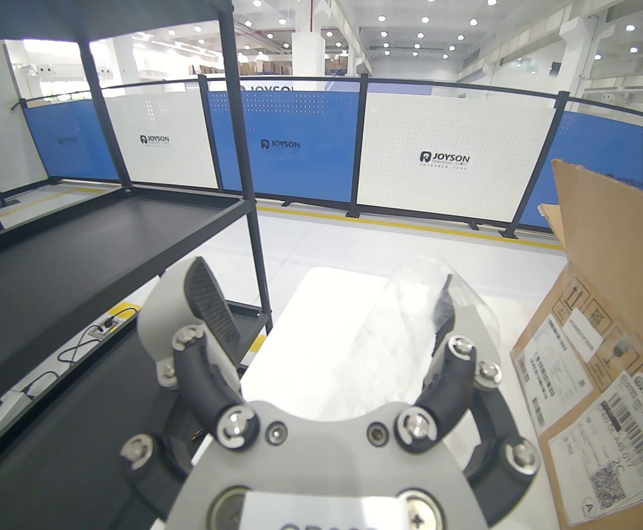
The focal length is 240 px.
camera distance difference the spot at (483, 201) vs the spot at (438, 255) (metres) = 0.29
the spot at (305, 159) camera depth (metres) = 2.27
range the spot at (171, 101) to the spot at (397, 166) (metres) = 2.26
